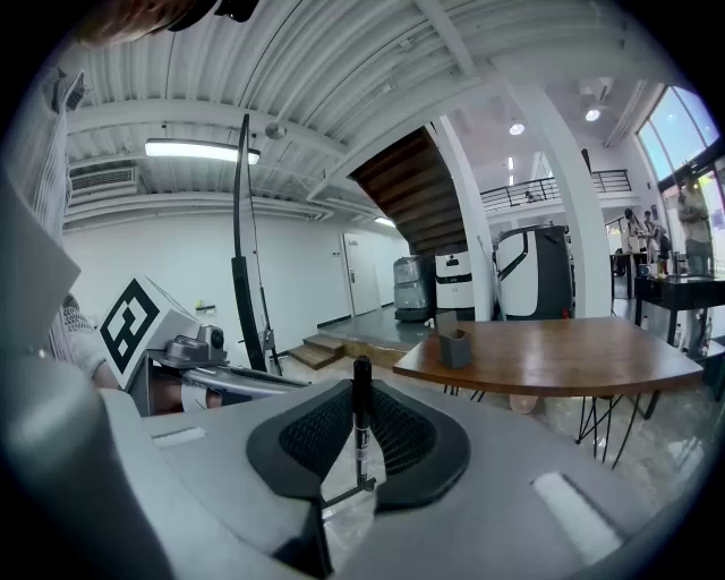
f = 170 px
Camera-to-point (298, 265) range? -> about 9.6 feet
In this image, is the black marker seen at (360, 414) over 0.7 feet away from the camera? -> no
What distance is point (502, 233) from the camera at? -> about 4.4 feet
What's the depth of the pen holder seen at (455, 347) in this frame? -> about 1.5 feet
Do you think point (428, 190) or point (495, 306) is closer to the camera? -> point (495, 306)
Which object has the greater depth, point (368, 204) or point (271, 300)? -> point (368, 204)
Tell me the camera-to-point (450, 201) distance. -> about 7.1 feet
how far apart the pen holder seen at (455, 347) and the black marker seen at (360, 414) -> about 1.5 feet
